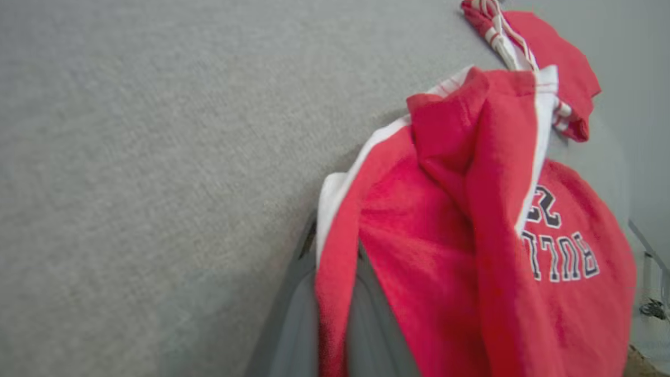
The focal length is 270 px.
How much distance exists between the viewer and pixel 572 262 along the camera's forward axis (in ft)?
0.498

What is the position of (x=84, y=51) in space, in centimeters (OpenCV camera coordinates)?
(-11.5, -6.3, 12.1)

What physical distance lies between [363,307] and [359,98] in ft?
0.453

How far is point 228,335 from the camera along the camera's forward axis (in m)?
0.095

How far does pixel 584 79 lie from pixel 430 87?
244mm

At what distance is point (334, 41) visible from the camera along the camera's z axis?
0.192 meters

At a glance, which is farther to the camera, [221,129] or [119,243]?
[221,129]

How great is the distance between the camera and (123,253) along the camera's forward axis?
3.67 inches

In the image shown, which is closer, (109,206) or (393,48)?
(109,206)

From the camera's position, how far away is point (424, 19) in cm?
26.5

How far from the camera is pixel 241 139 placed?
0.426 ft

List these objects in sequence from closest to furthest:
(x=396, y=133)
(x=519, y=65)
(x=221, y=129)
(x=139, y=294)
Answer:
1. (x=139, y=294)
2. (x=221, y=129)
3. (x=396, y=133)
4. (x=519, y=65)

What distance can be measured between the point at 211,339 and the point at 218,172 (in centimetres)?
6.5

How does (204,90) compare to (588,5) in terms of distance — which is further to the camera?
(588,5)

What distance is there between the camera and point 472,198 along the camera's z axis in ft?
0.442

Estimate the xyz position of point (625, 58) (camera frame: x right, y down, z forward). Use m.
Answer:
(0.868, -0.390, 0.776)

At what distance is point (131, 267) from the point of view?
0.092 metres

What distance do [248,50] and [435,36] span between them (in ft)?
0.604

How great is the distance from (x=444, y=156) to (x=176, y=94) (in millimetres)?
139

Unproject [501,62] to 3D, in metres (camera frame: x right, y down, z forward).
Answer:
(0.178, -0.135, 0.293)

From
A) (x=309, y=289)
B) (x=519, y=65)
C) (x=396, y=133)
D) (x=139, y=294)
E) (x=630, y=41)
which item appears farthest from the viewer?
(x=630, y=41)

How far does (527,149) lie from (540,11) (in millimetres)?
1077

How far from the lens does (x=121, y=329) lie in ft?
0.276
